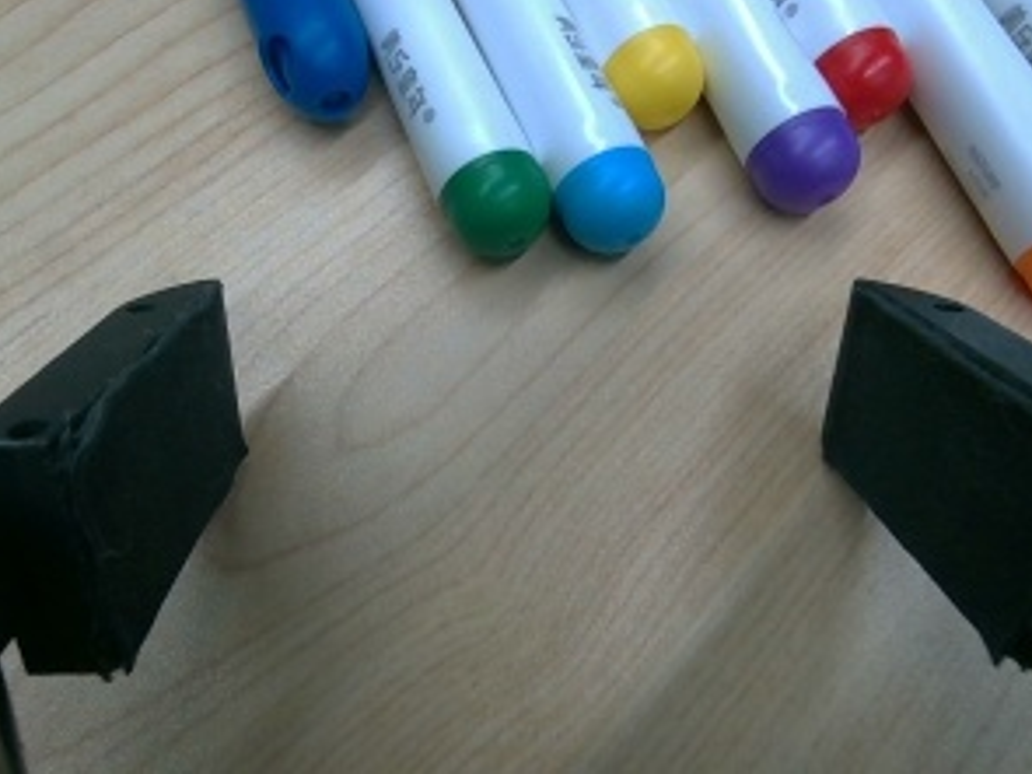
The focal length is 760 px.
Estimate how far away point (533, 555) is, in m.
0.10
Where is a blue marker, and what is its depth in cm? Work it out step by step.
Pixel: (299, 5)
Edges: (256, 37), (350, 1)
Apparent size = √((350 - 256)² + (37 - 1)²) = 101 px
Real size ≈ 1.5 cm
Depth = focal length × real size / apparent size = 760 × 1.5 / 101 = 11.3 cm
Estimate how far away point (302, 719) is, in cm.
8.7
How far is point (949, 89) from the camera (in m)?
0.11
